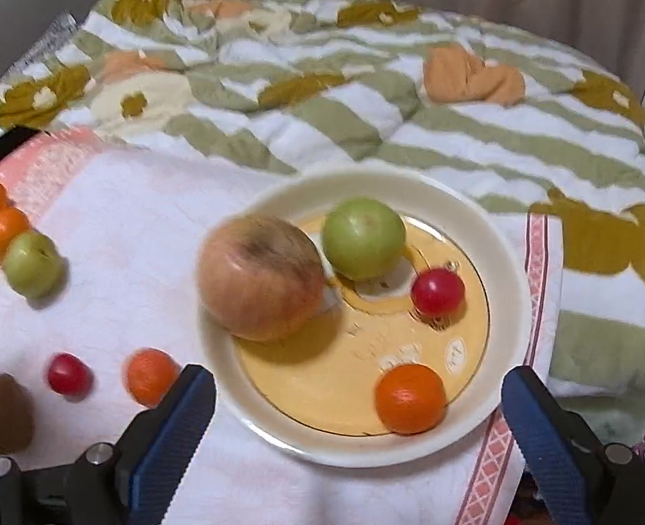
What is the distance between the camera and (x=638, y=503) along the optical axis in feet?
0.146

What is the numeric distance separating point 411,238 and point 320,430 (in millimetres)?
143

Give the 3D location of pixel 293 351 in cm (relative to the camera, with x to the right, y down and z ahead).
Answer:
(-1.8, 5.3, 23.0)

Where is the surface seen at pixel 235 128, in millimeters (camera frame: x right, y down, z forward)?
(-165, -249, 692)

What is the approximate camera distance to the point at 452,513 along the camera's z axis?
168 mm

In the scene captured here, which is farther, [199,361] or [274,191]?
[274,191]

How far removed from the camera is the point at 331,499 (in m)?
0.183

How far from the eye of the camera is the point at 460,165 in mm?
561

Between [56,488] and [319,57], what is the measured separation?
2.936ft

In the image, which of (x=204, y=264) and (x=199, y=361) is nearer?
(x=204, y=264)

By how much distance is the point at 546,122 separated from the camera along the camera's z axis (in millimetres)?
615

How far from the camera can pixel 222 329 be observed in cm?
22.9

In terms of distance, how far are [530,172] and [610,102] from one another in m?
0.401

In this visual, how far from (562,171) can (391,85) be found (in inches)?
13.08

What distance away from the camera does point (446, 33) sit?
0.822m

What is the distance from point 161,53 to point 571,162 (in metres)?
0.969

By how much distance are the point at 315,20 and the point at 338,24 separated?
0.063m

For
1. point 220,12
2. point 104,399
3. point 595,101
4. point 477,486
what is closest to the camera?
point 477,486

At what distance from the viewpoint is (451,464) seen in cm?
18.5

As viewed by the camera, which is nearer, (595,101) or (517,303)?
(517,303)

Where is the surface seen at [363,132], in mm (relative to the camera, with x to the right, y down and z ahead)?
(63, -210, 610)

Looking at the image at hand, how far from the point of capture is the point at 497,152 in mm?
590

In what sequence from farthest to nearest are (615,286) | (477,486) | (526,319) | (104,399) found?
(615,286)
(104,399)
(526,319)
(477,486)
